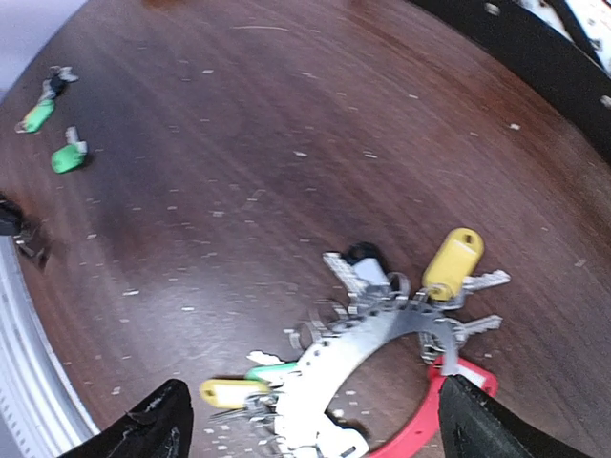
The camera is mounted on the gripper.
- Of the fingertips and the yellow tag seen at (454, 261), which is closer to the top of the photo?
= the yellow tag seen at (454, 261)
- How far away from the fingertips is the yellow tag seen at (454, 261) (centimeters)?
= 12.9
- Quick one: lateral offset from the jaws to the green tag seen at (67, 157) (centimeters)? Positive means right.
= -23.5
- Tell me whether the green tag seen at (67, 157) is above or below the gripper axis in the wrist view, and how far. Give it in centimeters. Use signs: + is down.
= -5.0
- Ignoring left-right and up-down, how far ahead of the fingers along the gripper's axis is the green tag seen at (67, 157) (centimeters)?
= 19.0
